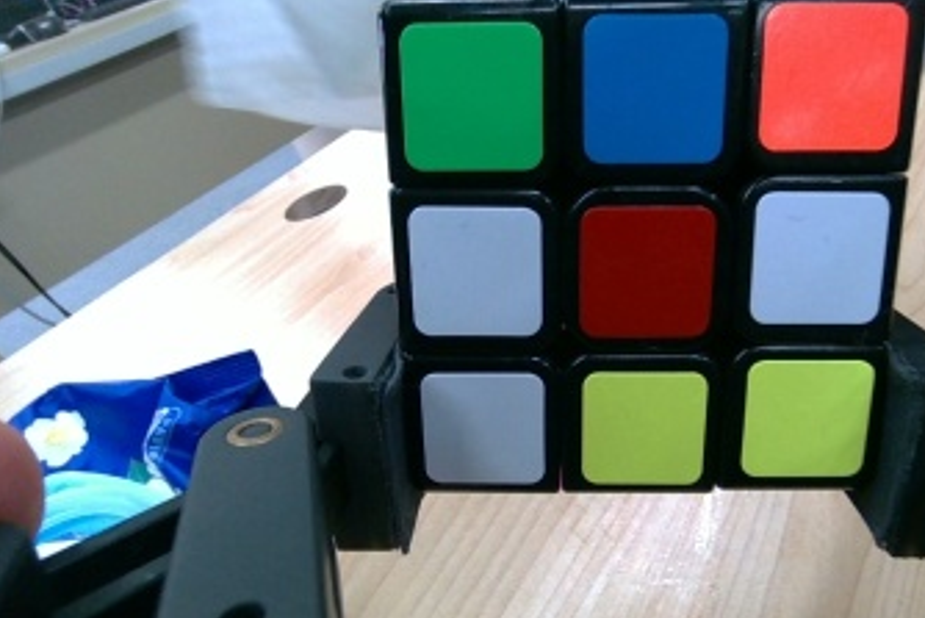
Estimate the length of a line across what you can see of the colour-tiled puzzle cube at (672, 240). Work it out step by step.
Real size ≈ 6.3 cm
Edge pixels: (398, 245), (899, 236)
Apparent size = √((899 - 398)² + (245 - 236)²) = 501 px
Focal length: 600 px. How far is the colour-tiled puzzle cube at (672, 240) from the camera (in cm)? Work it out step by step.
Depth = focal length · real size / apparent size = 600 · 6.3 / 501 = 7.5 cm
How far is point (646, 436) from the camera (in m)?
0.08
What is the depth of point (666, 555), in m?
0.18
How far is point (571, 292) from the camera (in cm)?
7.8
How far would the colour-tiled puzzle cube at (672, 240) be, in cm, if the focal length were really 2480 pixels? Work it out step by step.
Depth = focal length · real size / apparent size = 2480 · 6.3 / 501 = 31.2 cm
